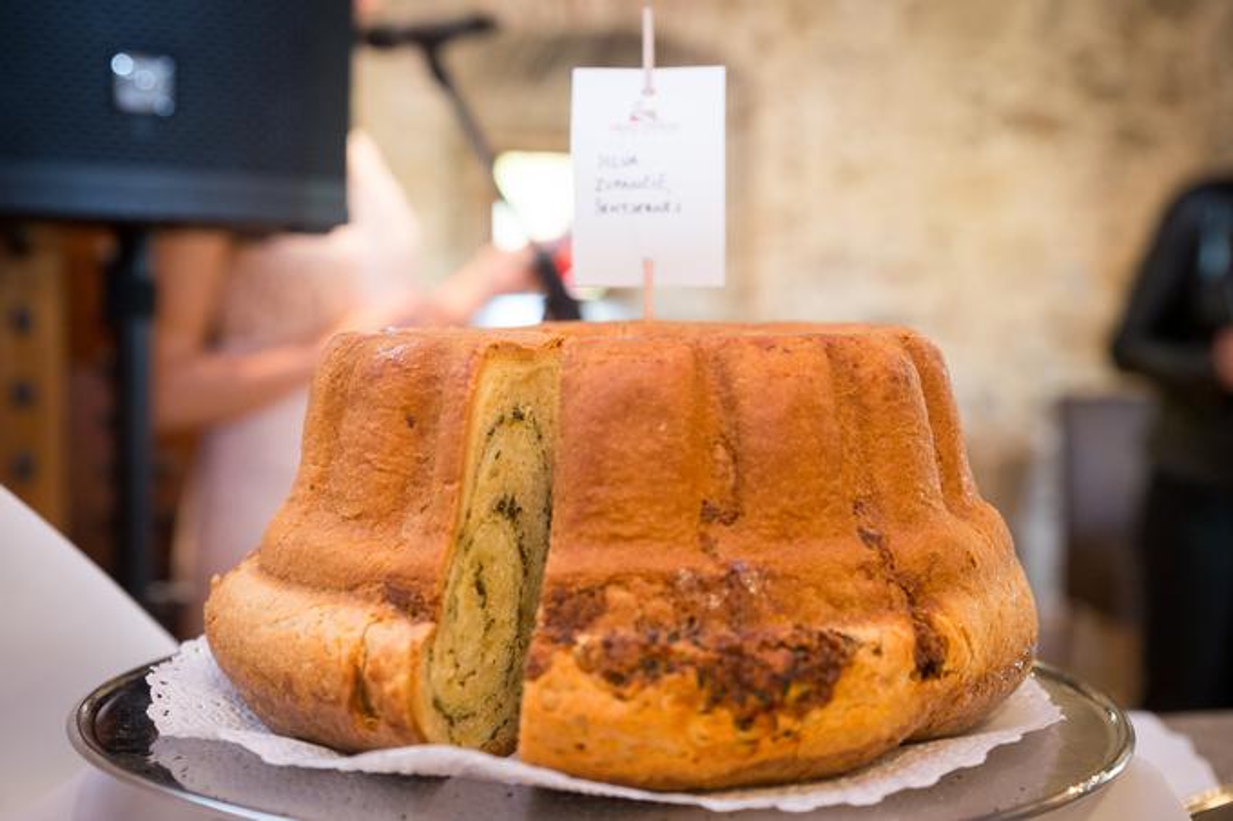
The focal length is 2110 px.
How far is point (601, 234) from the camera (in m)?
0.732
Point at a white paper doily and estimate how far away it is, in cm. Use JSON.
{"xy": [885, 776], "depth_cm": 62.2}
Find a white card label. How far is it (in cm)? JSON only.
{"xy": [648, 176], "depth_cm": 72.6}
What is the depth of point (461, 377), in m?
0.643
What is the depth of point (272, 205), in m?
0.916
